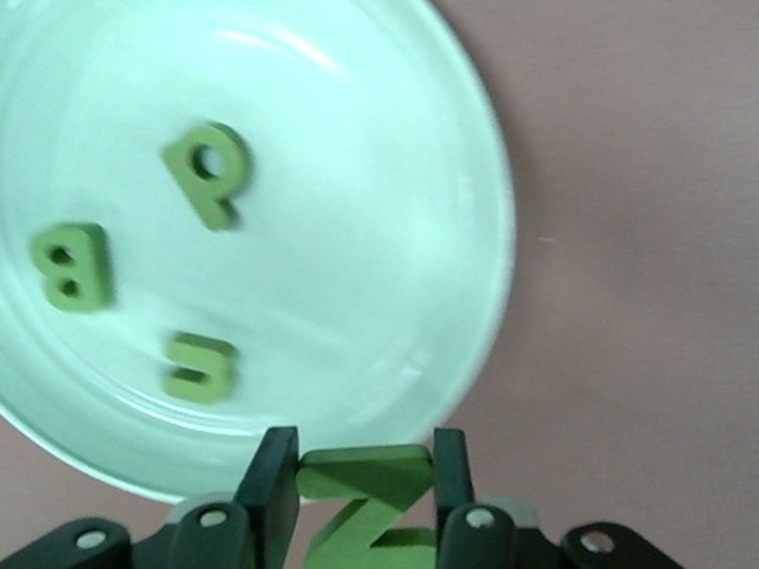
Would the plate at column 144, row 9 appear on the right or left if this photo were shown unmirrored?

left

With x increasing rightward, is the step dx from the plate at column 144, row 9 to the image centre positive?

yes

